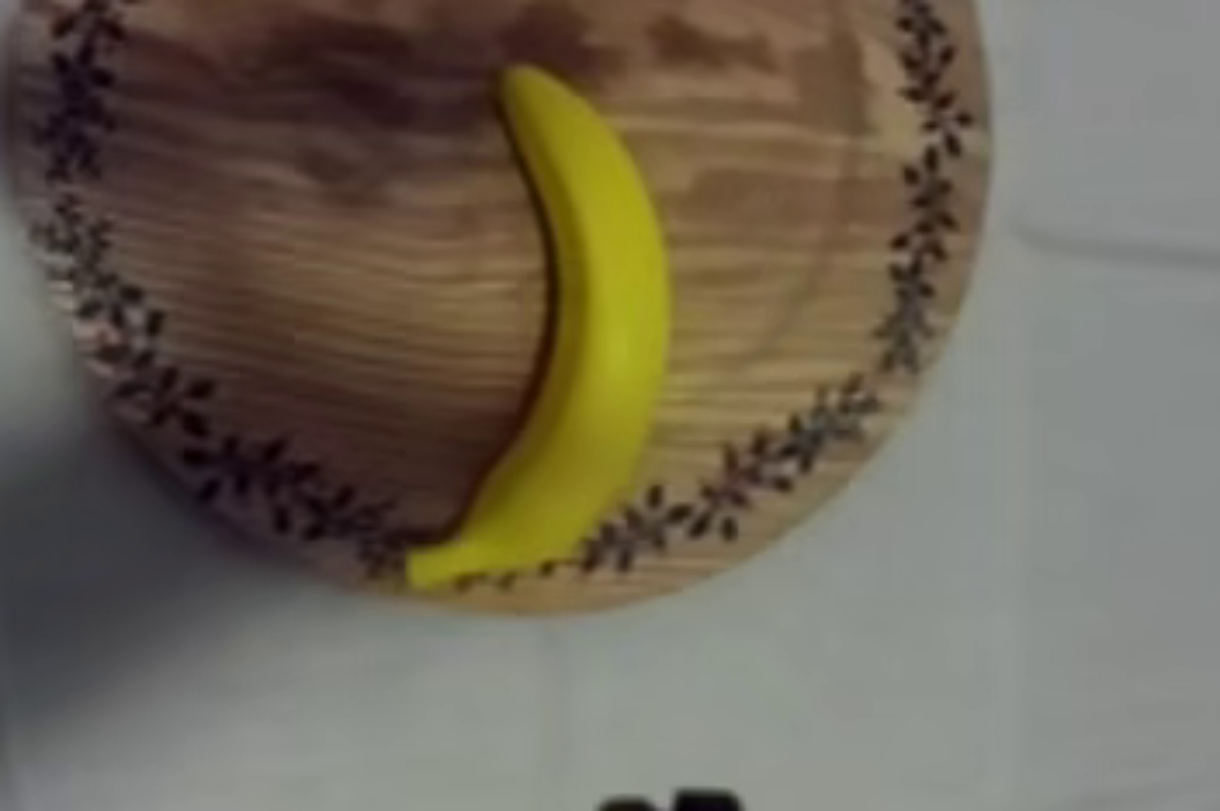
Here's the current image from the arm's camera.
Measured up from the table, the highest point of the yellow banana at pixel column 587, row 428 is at 3.9 cm.
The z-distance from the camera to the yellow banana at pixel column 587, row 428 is 36.1 cm.
